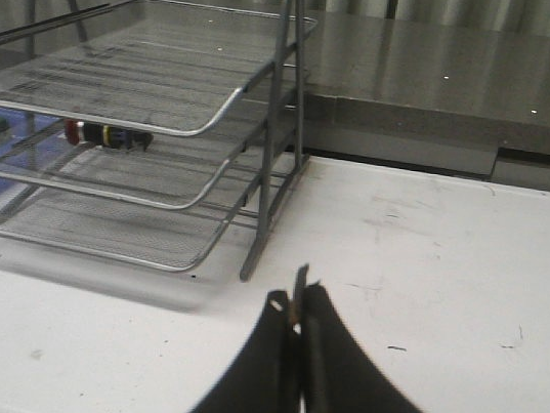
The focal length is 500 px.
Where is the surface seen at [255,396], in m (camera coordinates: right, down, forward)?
(-0.003, 0.027, 0.074)

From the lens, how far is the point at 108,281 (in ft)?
1.585

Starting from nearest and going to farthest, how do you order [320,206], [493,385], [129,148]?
[493,385] → [129,148] → [320,206]

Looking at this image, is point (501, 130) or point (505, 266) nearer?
point (505, 266)

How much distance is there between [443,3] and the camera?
1232mm

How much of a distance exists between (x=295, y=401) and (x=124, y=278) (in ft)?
1.393

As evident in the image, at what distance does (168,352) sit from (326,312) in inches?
13.49

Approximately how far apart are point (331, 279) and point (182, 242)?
0.160 m

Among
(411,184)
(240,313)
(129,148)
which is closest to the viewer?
(240,313)

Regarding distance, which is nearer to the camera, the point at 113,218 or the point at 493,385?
the point at 493,385

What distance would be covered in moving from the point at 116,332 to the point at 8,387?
8.3 cm

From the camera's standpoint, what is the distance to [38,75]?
0.497m

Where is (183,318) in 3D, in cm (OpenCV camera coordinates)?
(-7.9, 9.7, 44.7)

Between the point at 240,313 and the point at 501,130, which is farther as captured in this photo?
the point at 501,130

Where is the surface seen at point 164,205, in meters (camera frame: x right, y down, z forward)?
(-0.089, -0.001, 0.412)

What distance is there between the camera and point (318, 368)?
0.081 metres

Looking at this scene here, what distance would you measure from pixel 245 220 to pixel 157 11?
33.5cm

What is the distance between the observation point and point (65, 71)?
0.512 m

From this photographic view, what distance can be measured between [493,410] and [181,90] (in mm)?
378

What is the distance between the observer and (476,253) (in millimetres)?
550

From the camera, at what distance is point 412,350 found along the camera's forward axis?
42.6 centimetres

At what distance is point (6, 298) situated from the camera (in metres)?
0.458

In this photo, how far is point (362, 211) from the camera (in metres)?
0.612
